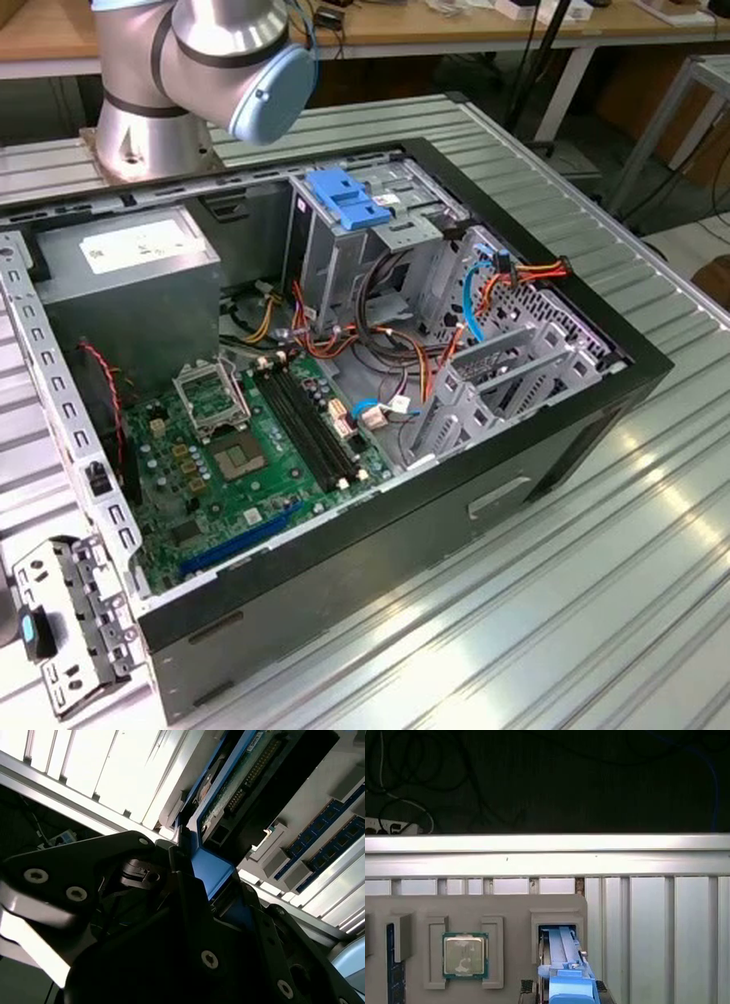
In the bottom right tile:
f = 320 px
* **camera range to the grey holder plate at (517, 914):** 27 cm.
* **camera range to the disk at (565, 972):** 15 cm.
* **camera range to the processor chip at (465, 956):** 26 cm.
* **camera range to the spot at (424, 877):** 28 cm.
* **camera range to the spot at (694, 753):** 111 cm.
